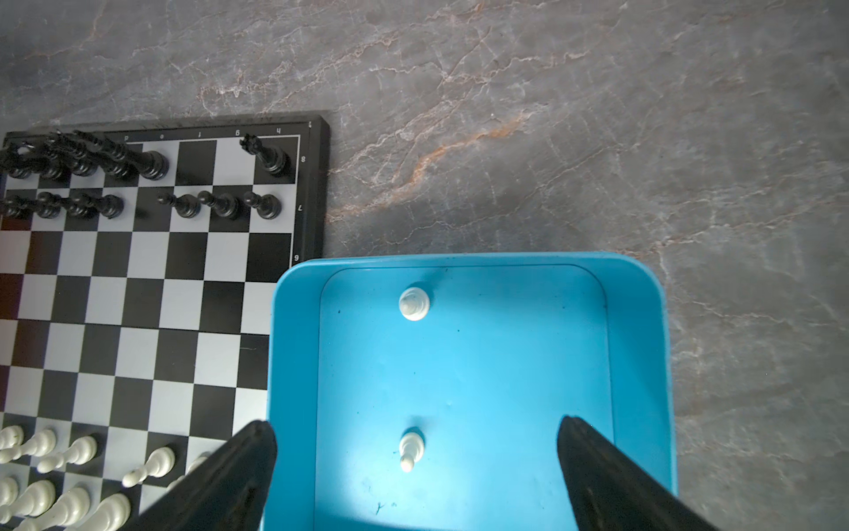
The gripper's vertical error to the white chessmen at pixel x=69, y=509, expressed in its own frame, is 13.2 cm down.
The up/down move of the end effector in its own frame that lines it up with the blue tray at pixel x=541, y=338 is 3.3 cm down.
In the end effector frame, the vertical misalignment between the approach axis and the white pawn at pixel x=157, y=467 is 10.5 cm down.
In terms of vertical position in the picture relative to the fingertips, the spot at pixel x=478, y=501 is further down.
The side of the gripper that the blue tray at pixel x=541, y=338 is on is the right.
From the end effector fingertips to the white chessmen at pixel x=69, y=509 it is 26.3 cm.
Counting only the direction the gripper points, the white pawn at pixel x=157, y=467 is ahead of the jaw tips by 5.4 cm.
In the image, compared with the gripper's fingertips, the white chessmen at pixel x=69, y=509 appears lower.
